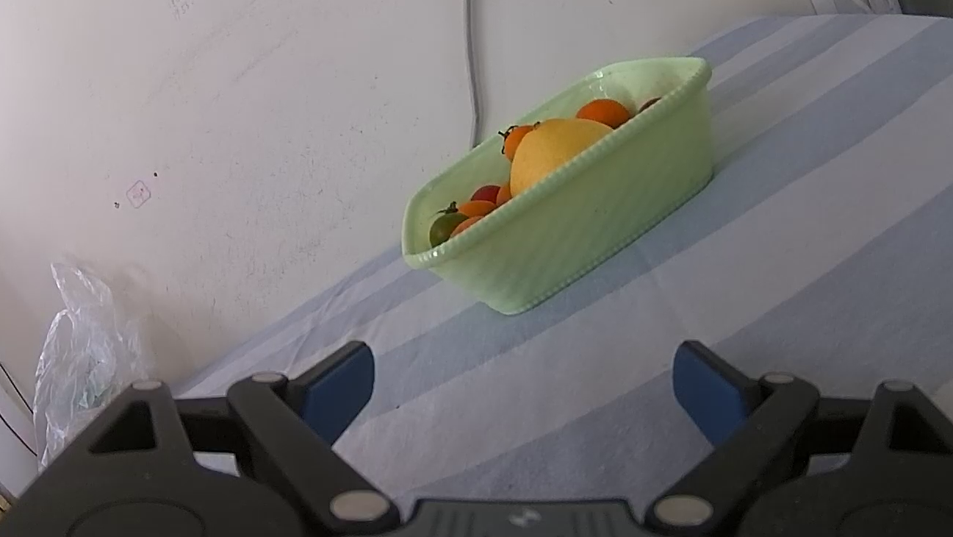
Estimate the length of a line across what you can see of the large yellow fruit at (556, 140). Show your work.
Real span ≈ 4.5 cm
Edges: (511, 172), (587, 119)
Span in the image = √((587 - 511)² + (172 - 119)²) = 93 px
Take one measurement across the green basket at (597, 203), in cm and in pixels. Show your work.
Real span ≈ 14.2 cm
Edges: (436, 273), (706, 93)
Span in the image = √((706 - 436)² + (273 - 93)²) = 324 px
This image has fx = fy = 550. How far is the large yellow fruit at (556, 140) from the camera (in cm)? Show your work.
Distance from the camera = focal length · real span / span in the image = 550 · 4.5 / 93 = 26.6 cm
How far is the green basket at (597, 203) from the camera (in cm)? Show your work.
Distance from the camera = focal length · real span / span in the image = 550 · 14.2 / 324 = 24.1 cm
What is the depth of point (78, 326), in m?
0.50
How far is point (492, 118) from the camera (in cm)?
51.7
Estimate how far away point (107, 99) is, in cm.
46.9
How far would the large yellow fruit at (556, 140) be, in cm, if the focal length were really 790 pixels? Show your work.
Distance from the camera = focal length · real span / span in the image = 790 · 4.5 / 93 = 38.2 cm
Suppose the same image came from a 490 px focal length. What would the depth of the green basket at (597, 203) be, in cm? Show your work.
Distance from the camera = focal length · real span / span in the image = 490 · 14.2 / 324 = 21.5 cm
